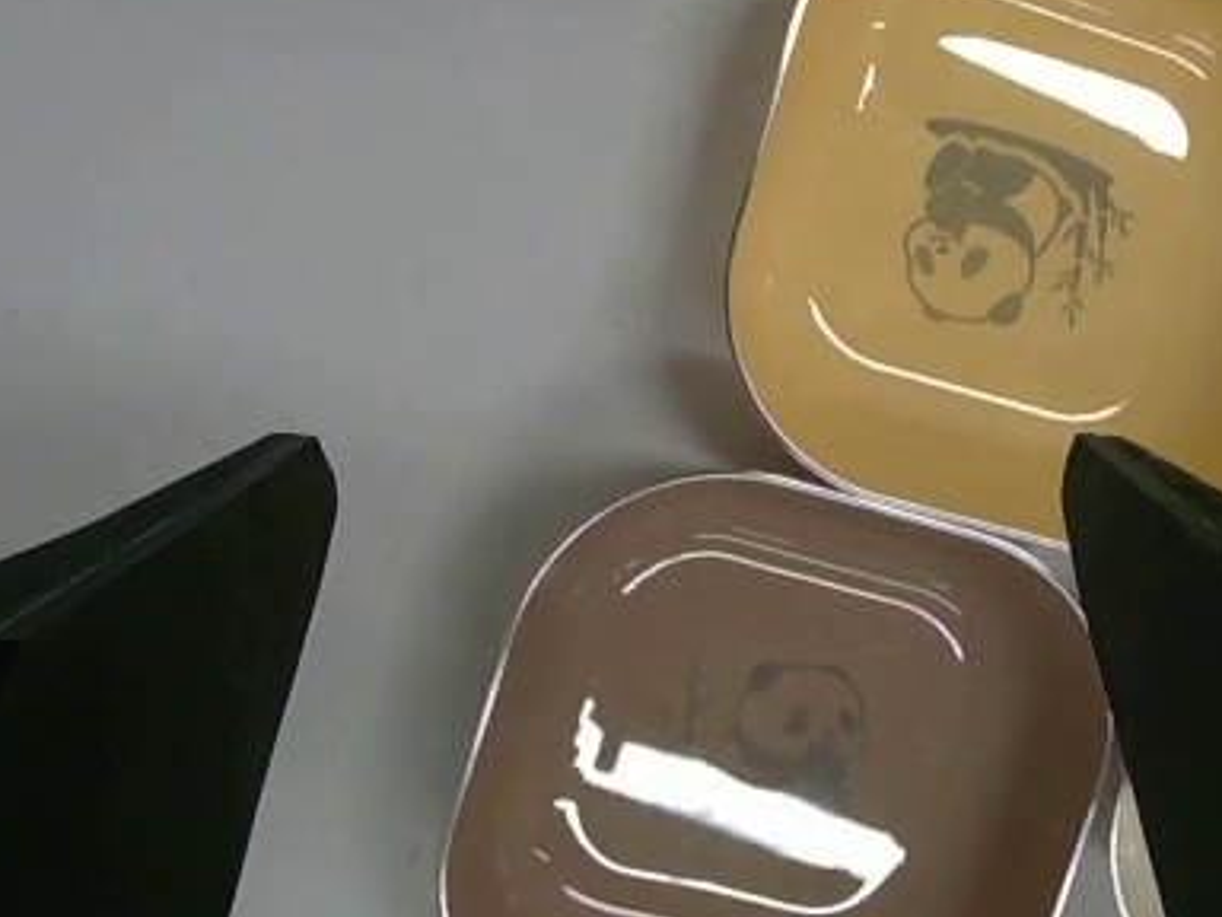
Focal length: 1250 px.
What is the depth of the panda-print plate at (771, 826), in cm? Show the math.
Real span: about 14.5 cm
Edge pixels: (483, 716), (1068, 883)
Span in the image = sqrt((1068 - 483)^2 + (883 - 716)^2) = 608 px
Distance from the camera = focal length * real span / span in the image = 1250 * 14.5 / 608 = 29.8 cm
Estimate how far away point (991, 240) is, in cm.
30.7
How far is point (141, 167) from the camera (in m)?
0.280
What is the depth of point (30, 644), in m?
0.088
